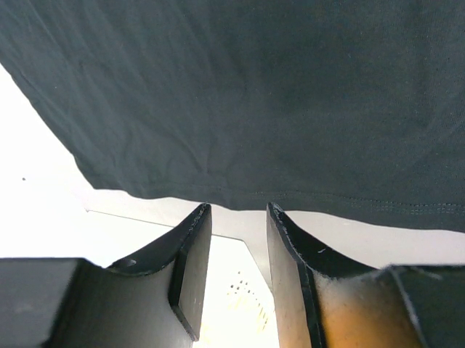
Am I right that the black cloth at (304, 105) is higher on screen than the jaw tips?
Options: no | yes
yes
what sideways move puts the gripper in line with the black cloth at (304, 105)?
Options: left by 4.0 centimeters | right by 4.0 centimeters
right by 4.0 centimeters
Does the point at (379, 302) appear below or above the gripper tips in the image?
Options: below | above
below
